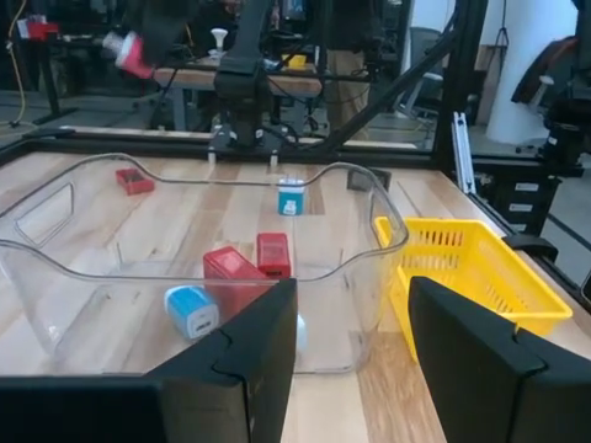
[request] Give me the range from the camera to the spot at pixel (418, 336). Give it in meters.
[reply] 0.096 m, roughly.
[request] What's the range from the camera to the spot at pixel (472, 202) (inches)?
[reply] Its depth is about 24.1 in.
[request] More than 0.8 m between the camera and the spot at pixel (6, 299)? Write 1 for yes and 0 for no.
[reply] 0
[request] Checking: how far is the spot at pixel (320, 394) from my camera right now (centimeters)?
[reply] About 27.4 cm.
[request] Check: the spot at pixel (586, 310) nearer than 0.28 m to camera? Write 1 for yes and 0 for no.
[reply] 0
